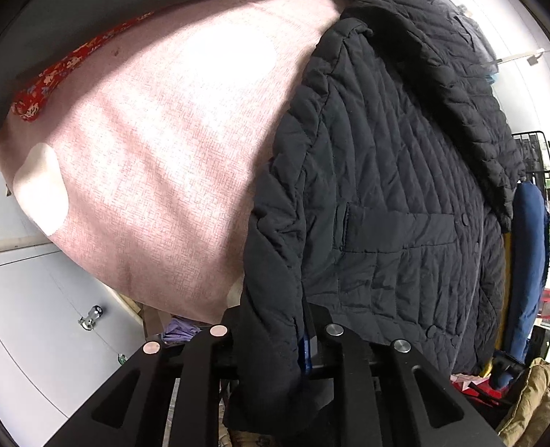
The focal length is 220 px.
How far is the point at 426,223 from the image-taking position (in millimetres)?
173

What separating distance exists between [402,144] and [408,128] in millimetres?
23

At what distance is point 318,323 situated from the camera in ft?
0.27

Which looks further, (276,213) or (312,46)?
(312,46)

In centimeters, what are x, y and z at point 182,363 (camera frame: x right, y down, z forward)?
(-3.2, 4.8, 6.1)

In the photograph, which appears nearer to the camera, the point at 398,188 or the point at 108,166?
the point at 108,166

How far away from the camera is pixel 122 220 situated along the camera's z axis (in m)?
0.11

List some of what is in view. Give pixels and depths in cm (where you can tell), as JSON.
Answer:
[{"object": "navy blue garment", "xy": [530, 262]}, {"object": "pale pink woven cover", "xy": [160, 160], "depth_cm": 11.3}, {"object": "tan quilted cloth", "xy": [530, 404]}, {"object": "black quilted puffer jacket", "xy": [392, 189], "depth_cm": 15.9}]

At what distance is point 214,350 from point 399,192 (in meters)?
0.17

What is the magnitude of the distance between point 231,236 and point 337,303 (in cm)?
8.5

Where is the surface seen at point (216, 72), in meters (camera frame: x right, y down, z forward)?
(-0.038, -0.098, 0.116)

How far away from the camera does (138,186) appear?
0.11 m

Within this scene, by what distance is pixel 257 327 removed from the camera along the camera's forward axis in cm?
7.3

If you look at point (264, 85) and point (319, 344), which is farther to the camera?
point (264, 85)

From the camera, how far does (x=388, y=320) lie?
158 millimetres

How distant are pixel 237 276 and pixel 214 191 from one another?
0.06 metres

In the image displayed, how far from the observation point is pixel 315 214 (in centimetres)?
13.1

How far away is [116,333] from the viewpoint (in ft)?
1.54
